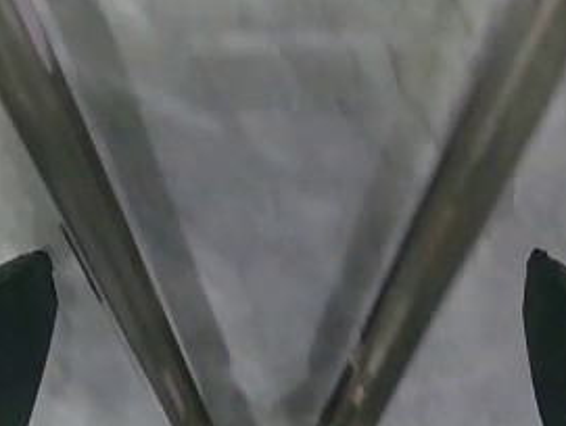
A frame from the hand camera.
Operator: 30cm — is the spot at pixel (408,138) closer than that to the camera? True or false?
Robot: true
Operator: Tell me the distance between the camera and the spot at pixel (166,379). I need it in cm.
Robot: 17.8cm
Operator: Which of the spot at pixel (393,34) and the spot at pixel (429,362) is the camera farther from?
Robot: the spot at pixel (429,362)
